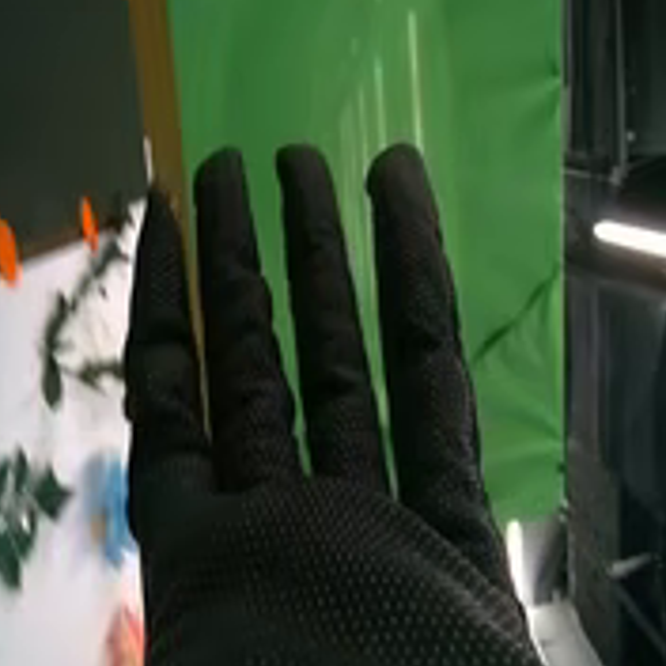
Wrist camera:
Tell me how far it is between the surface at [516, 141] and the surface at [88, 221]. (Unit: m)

approximately 1.444 m

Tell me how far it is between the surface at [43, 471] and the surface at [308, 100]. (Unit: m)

approximately 1.177 m

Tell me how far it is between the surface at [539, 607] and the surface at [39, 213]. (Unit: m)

approximately 3.682 m

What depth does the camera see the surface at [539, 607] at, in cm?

approximately 328.3 cm

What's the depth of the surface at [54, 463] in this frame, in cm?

approximately 22.7 cm

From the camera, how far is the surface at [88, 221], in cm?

approximately 28.1 cm

